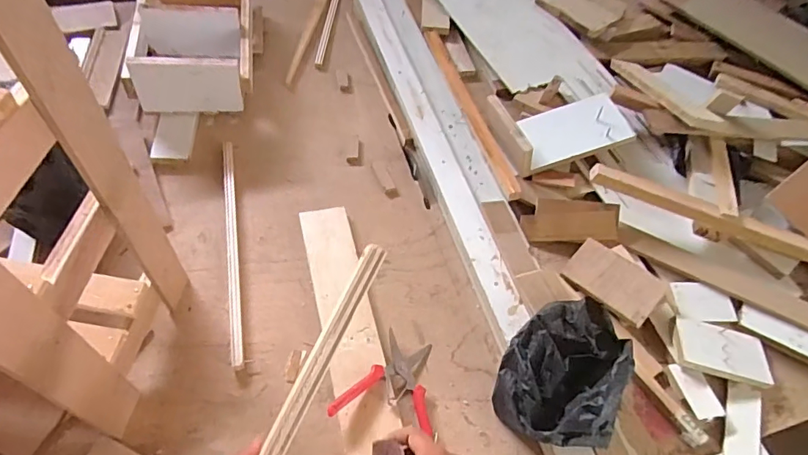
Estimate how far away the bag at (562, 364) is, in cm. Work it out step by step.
Edge pixels: (562, 300), (562, 447)
Real span ≈ 20.3 cm
Span in the image = 447 - 300 = 147 px
Focal length ≈ 490 px
Distance = focal length × real span / span in the image = 490 × 20.3 / 147 = 67.7 cm
